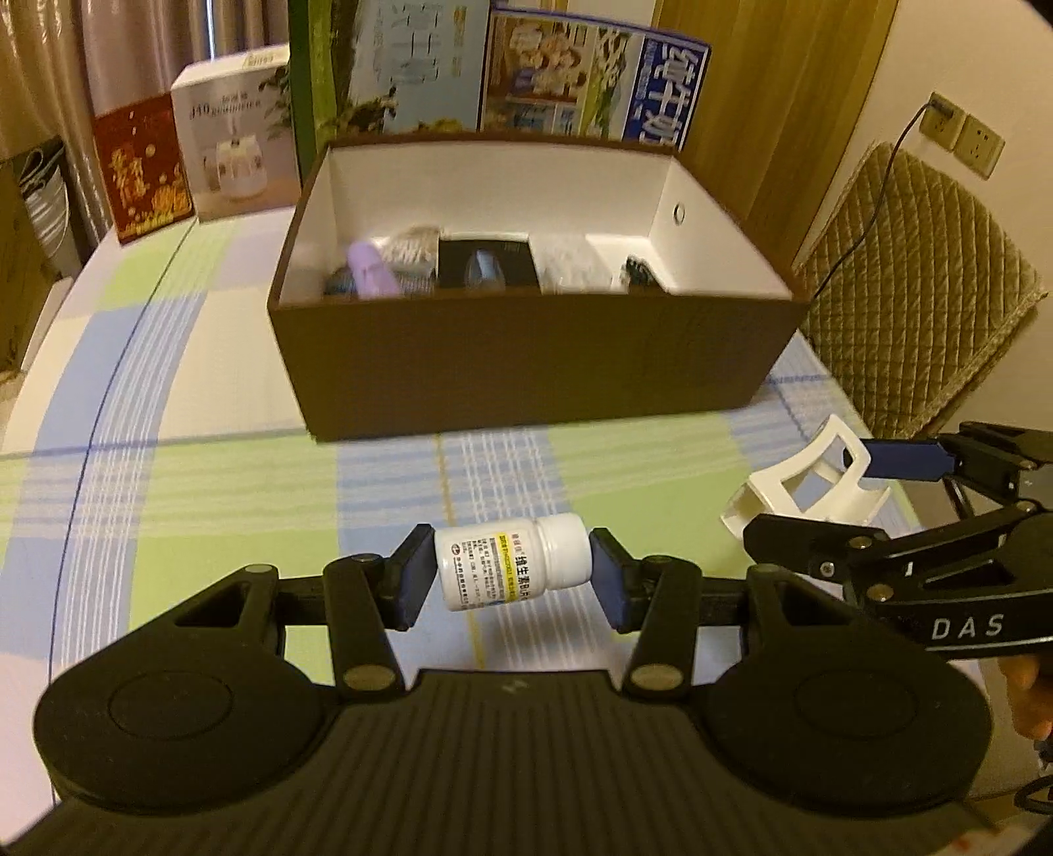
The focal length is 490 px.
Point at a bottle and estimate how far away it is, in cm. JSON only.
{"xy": [506, 560], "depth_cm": 13.8}
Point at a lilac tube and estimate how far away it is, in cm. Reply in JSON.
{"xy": [374, 280], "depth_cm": 35.8}
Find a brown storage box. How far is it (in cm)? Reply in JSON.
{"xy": [447, 361], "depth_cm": 27.7}
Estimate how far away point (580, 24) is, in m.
0.42
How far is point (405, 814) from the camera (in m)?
0.04
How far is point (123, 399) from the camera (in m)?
0.31
